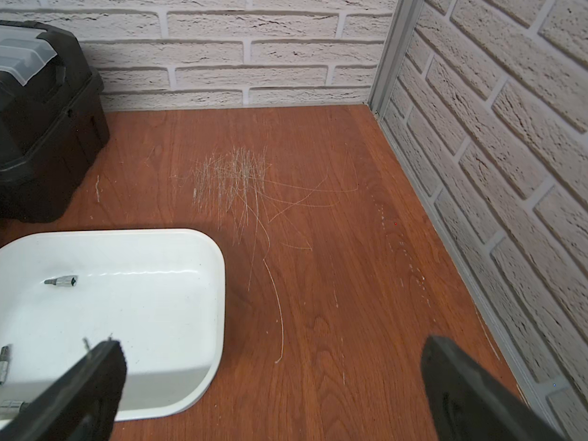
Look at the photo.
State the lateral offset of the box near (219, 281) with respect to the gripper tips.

Left 5.9 cm.

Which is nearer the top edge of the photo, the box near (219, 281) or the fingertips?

The box near (219, 281).

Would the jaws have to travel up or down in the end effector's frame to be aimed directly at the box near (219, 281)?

Down.

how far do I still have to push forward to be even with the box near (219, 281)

Around 18.3 cm.

